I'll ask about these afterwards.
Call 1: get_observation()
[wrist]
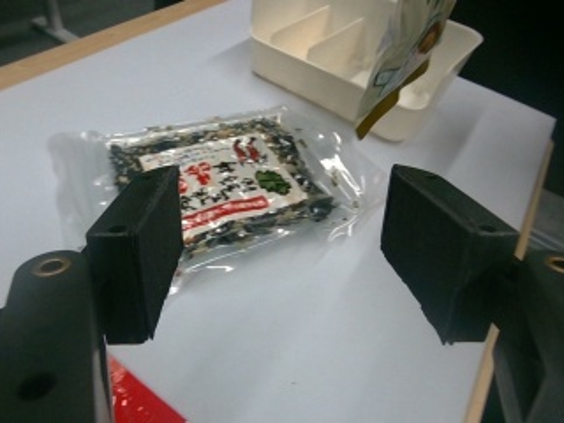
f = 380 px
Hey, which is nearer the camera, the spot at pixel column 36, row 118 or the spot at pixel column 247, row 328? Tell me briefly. The spot at pixel column 247, row 328, it seems.
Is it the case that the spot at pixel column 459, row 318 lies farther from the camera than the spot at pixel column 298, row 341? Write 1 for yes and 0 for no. 0
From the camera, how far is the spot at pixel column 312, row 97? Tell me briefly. About 44.6 cm from the camera.
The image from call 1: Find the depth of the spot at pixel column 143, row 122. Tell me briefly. About 38.6 cm.
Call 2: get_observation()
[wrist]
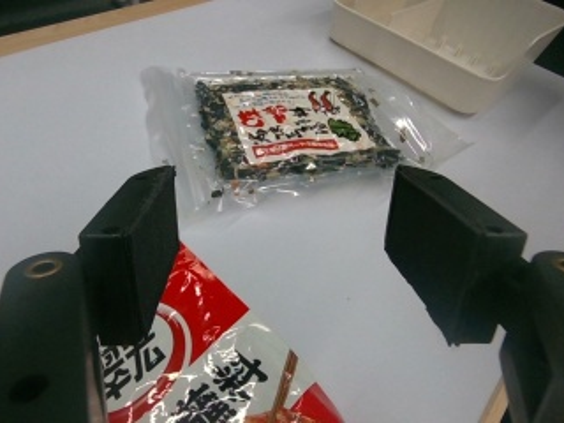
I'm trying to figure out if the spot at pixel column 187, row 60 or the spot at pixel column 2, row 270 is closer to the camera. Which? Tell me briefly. Closer: the spot at pixel column 2, row 270
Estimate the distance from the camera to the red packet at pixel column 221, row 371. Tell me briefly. It's roughly 21.8 cm from the lens.
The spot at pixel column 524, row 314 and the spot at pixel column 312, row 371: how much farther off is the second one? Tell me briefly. Something like 16.0 cm.
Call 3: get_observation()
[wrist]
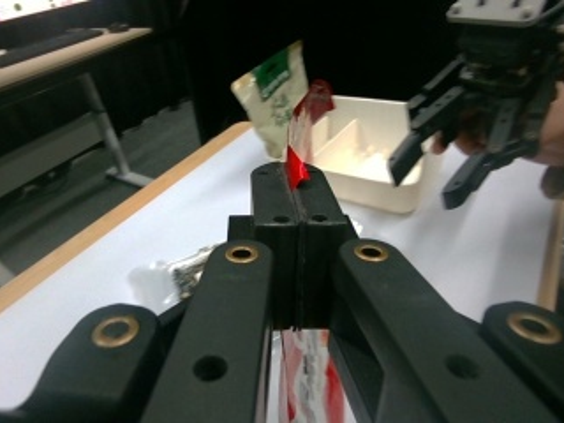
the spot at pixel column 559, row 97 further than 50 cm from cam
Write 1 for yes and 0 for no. 0
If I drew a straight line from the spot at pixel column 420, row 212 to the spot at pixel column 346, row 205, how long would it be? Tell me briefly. Approximately 9.4 cm.
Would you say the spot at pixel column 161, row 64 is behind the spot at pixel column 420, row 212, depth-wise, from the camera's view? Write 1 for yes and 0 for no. 1
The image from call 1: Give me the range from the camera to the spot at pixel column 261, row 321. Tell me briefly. Approximately 27.0 cm.
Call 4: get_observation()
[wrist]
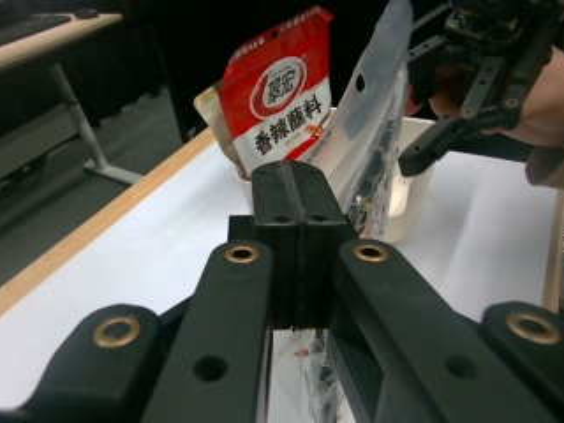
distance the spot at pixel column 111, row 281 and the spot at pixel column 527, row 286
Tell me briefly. Around 44.9 cm, point to point.
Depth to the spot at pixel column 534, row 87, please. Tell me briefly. Its depth is about 27.5 cm.
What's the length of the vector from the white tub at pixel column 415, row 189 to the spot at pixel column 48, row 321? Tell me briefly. Estimated: 42.9 cm.
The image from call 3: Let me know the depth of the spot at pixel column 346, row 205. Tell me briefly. Looks like 52.5 cm.
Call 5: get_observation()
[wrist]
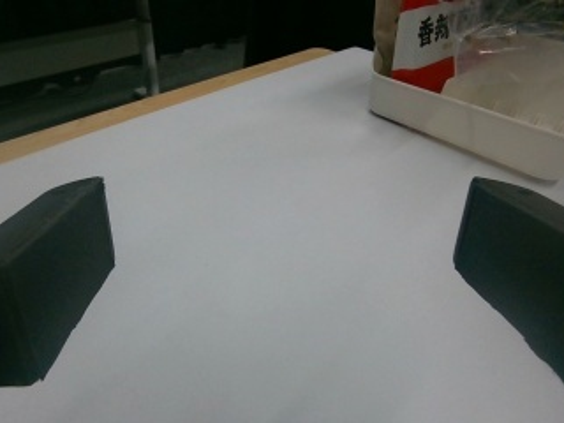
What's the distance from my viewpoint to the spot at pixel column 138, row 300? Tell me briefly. About 23.1 cm.
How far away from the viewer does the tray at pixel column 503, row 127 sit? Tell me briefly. Estimated at 36.7 cm.
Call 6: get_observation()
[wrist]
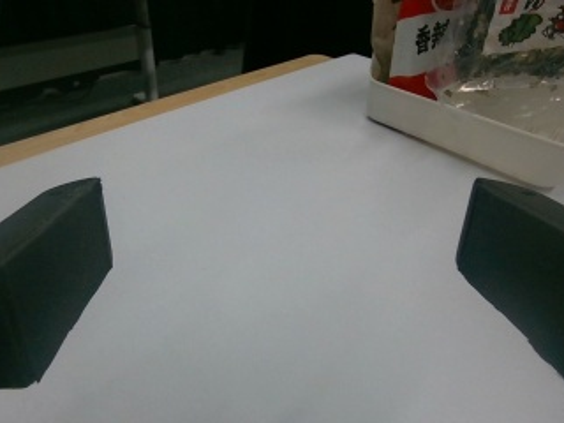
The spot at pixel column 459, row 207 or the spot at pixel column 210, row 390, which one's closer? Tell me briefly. Looks like the spot at pixel column 210, row 390.
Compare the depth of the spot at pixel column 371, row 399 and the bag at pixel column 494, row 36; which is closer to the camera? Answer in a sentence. The nearer one is the spot at pixel column 371, row 399.
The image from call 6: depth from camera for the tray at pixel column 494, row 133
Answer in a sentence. The camera is 37.3 cm from the tray at pixel column 494, row 133.
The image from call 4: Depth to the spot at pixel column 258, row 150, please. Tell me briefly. Roughly 45.8 cm from the viewpoint.
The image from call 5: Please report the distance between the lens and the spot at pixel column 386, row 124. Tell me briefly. 44.9 cm, roughly.
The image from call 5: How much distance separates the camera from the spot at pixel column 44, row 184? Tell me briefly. Close to 30.8 cm.
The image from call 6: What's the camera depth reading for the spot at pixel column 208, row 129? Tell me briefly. 41.5 cm.
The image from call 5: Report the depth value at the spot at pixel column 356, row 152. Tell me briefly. It's about 39.4 cm away.
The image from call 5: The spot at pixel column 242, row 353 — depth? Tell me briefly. Around 21.2 cm.
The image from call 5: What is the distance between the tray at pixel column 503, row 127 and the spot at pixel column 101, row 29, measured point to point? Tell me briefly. Around 169.8 cm, point to point.
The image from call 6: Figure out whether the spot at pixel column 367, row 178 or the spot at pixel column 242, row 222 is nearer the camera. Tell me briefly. Should be the spot at pixel column 242, row 222.
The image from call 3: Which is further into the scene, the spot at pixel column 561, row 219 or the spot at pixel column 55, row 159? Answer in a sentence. The spot at pixel column 55, row 159 is the more distant one.
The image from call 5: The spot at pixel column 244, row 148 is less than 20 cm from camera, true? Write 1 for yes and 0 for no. 0
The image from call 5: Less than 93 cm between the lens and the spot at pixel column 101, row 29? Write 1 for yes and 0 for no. 0
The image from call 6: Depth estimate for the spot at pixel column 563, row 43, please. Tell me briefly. Roughly 38.0 cm from the viewpoint.
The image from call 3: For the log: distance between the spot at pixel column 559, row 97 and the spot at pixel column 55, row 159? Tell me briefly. About 190.8 cm, straight-line.
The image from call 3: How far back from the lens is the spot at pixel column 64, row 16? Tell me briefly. It's roughly 167.7 cm from the lens.
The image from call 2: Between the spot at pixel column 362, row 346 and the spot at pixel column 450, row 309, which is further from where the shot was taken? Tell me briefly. Looks like the spot at pixel column 362, row 346.
